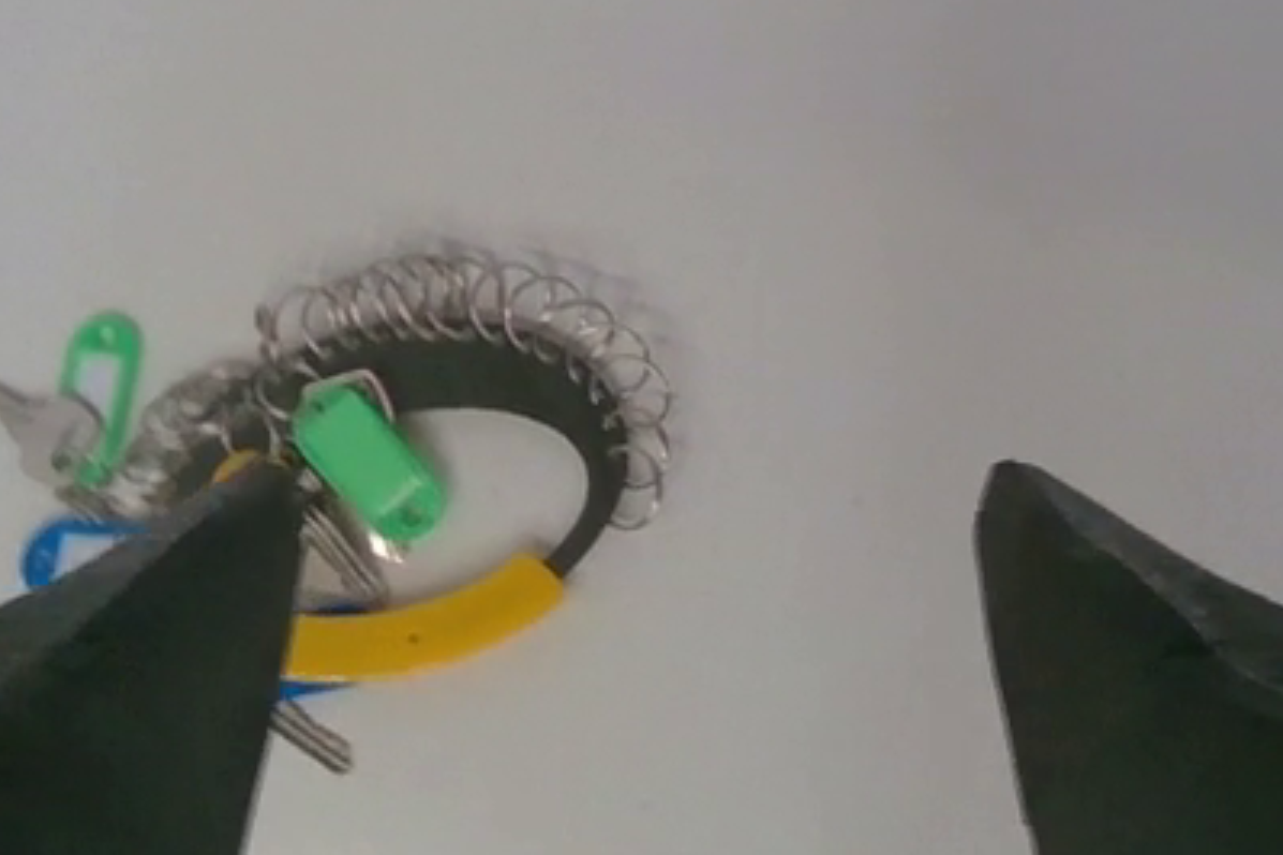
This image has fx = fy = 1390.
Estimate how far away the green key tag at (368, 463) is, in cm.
37.9
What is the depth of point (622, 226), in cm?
38.4
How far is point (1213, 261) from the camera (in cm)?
36.0
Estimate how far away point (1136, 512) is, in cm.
35.1
